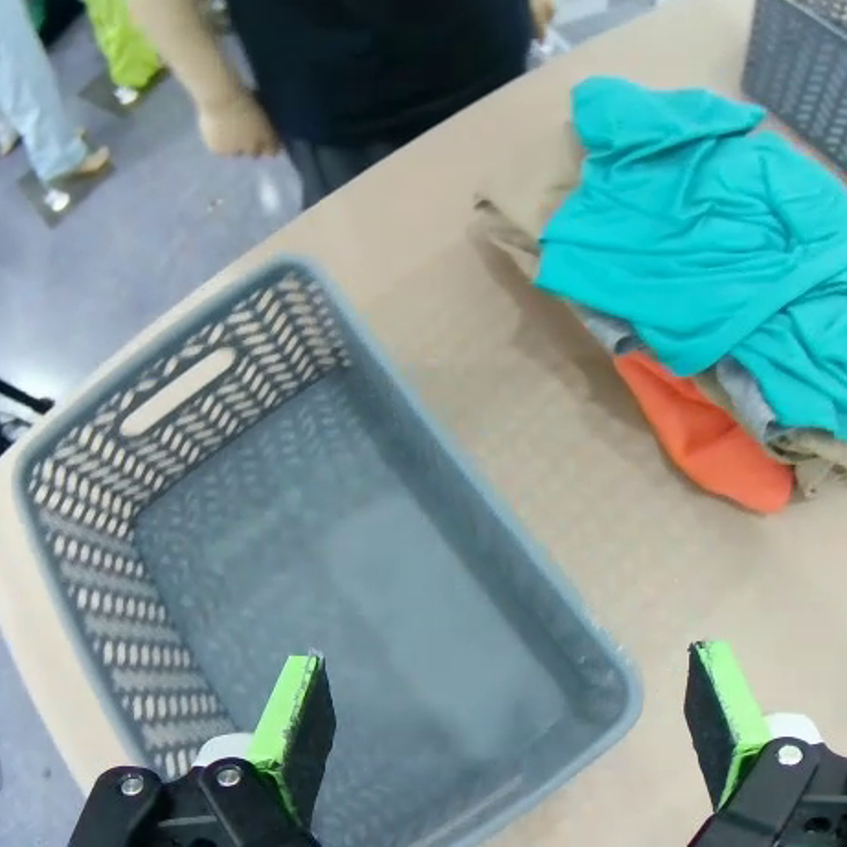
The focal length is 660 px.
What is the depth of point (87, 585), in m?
0.330
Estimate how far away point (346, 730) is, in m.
0.382
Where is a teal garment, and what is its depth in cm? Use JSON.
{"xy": [699, 232], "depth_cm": 35.7}
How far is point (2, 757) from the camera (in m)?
1.163
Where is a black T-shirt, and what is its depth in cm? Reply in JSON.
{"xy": [364, 52], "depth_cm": 56.6}
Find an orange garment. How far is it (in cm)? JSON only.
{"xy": [704, 441], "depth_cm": 40.6}
